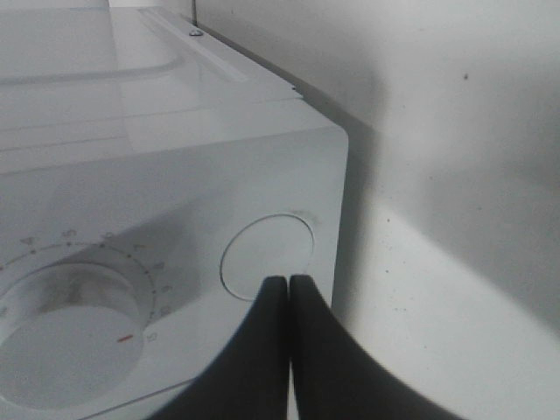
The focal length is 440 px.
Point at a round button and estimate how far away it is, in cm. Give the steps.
Location: (267, 254)
Edge pixels: (220, 274), (313, 233)
Span in pixels = √((313 − 220)² + (274 − 233)²) = 102 px
Real span ≈ 3.5 cm
Depth = focal length × real span ÷ span in pixels = 440 × 3.5 ÷ 102 = 15.1 cm
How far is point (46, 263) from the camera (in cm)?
11.3
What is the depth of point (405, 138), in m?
0.146
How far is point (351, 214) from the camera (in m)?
0.183
